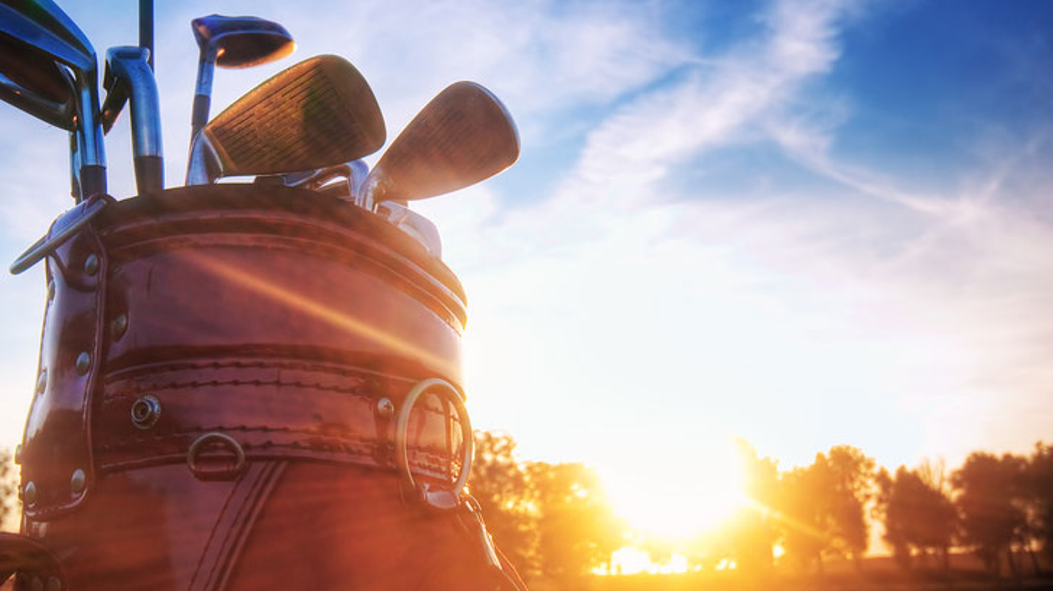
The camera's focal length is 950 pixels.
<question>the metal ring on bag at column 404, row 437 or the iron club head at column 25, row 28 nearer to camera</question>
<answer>The metal ring on bag</answer>
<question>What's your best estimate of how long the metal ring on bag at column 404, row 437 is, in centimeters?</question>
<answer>Roughly 6.0 centimeters</answer>
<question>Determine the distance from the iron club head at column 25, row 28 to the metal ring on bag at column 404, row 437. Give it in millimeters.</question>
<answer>Roughly 292 millimeters</answer>
